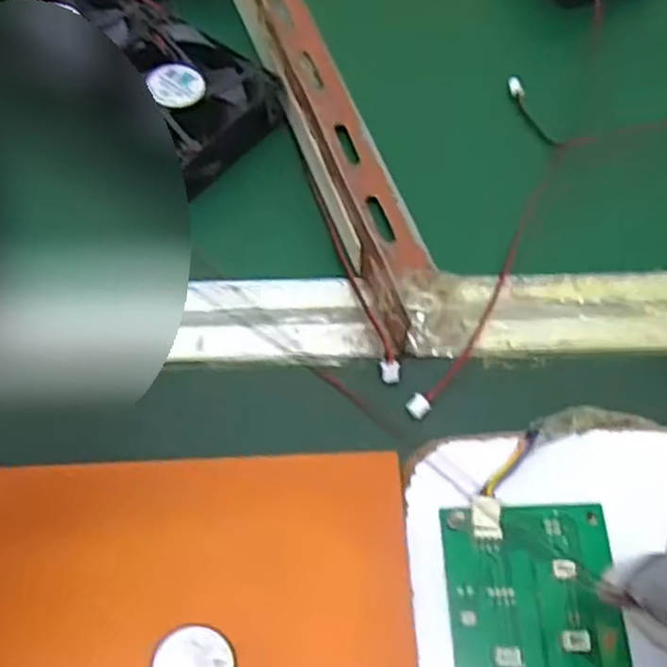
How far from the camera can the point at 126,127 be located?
38.4cm

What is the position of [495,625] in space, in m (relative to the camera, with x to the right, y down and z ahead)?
(0.061, 0.109, 0.269)

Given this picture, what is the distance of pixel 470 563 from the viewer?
280 mm

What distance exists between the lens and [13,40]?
0.414m

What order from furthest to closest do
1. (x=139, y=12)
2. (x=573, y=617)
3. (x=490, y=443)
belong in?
(x=139, y=12) → (x=490, y=443) → (x=573, y=617)

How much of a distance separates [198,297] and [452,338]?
0.119 meters

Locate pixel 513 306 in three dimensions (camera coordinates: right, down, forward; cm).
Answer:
(8.6, -1.2, 36.4)

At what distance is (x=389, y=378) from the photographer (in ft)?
1.110

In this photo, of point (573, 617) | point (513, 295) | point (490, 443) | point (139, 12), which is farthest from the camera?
point (139, 12)

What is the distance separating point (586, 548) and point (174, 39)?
1.085ft

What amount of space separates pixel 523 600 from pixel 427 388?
10.5 cm

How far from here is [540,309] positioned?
0.365 metres

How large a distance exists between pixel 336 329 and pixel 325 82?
0.527 ft

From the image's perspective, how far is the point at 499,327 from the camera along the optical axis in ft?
1.171

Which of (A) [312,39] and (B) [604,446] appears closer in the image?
(B) [604,446]

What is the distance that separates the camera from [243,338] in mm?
348

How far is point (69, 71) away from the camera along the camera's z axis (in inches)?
15.87

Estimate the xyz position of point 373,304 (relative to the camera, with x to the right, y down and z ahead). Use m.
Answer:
(0.019, -0.012, 0.356)

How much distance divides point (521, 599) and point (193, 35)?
335 millimetres

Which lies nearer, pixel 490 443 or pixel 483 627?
pixel 483 627

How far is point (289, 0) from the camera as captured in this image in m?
0.478

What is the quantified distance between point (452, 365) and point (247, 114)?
0.175 metres
